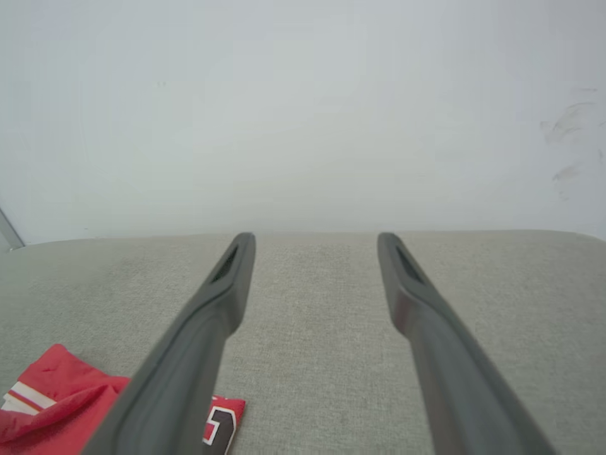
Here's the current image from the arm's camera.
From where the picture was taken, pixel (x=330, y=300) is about 13.5 inches away.
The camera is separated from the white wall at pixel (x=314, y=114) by 22.9 inches.
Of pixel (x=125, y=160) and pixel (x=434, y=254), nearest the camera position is pixel (x=434, y=254).
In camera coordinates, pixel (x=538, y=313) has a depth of 11.5 inches.
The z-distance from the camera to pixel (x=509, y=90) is 19.6 inches.
